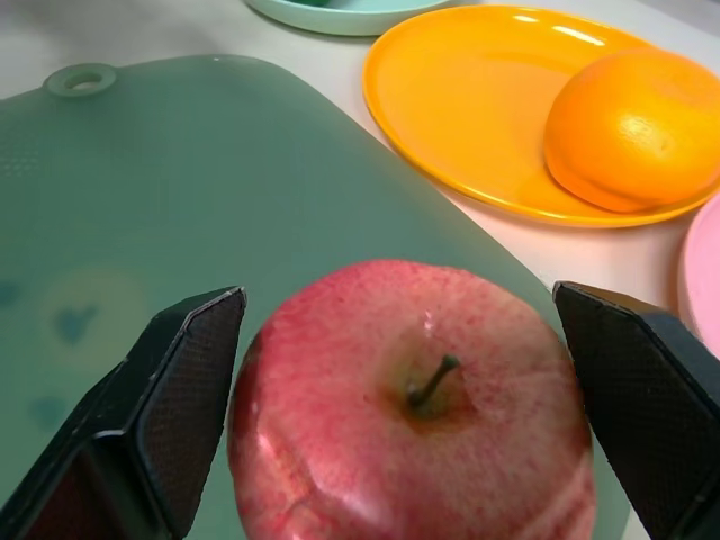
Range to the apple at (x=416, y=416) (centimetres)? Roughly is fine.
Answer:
8
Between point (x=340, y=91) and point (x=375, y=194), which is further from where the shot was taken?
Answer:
point (x=340, y=91)
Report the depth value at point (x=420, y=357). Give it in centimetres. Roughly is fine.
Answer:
9
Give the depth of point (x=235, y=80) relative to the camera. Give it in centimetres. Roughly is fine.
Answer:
26
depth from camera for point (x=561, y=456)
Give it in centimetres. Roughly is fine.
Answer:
7
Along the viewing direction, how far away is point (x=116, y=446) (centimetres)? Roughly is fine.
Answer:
6
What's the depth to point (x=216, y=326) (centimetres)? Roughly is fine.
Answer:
8
